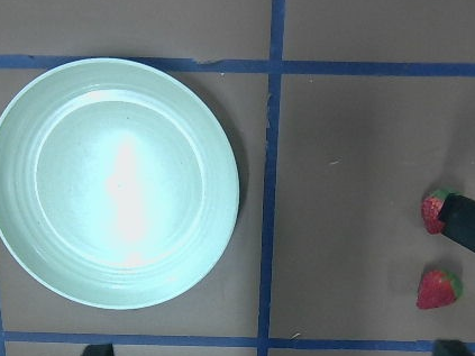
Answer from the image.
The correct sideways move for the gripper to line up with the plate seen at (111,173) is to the left.
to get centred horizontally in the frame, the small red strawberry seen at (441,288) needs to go left.
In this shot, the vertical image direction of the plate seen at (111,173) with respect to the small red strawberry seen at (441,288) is up.
